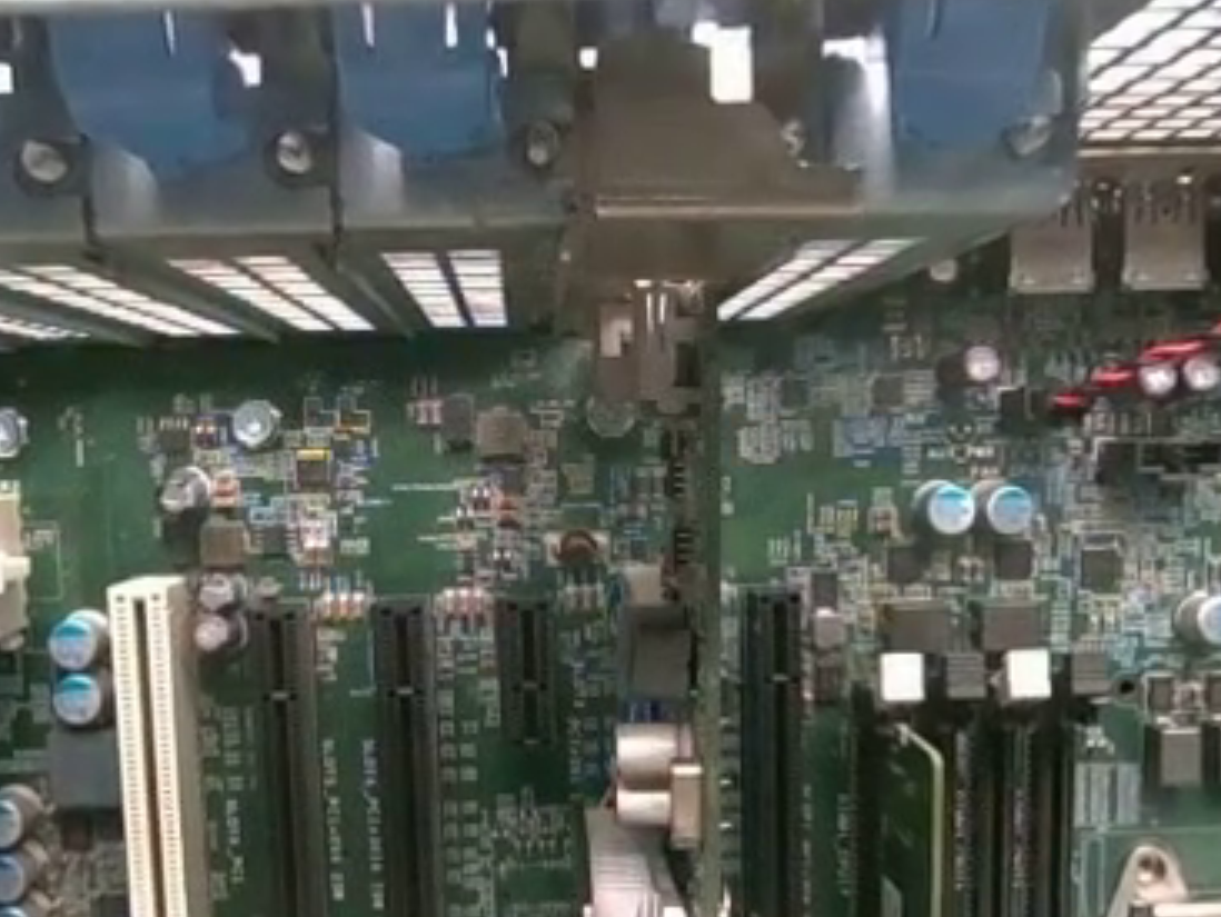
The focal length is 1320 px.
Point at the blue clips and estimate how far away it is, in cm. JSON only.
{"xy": [141, 108], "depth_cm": 9.7}
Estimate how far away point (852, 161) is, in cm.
10.9
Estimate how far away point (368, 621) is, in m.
0.221
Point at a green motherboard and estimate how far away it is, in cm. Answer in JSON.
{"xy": [475, 741], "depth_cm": 22.4}
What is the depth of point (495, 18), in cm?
10.0
